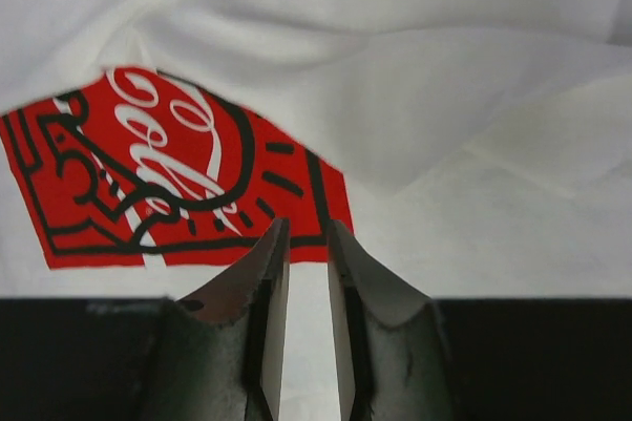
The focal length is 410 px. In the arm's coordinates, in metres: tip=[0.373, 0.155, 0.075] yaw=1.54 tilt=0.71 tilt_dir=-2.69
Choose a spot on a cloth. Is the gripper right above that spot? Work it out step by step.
Cloth: pixel (444, 56)
Where the gripper would land: (354, 183)
Error right in the image ≈ 0.039 m
Error up in the image ≈ 0.060 m
Image right, in the arm's axes = (cos(yaw), sin(yaw)) = (cos(1.54), sin(1.54)) = (0.031, 1.000)
Image up, in the arm's axes = (-sin(yaw), cos(yaw)) = (-1.000, 0.031)
Move = error right × image right + error up × image up = 0.039 × (0.031, 1.000) + 0.060 × (-1.000, 0.031) = (-0.059, 0.041) m
Goal = tip + move = (0.373, 0.155) + (-0.059, 0.041) = (0.314, 0.196) m
Distance to move = √((-0.059)² + 0.041²) = 0.072 m
Lined up (within 0.02 m)? 0.072 ≥ 0.02, so no
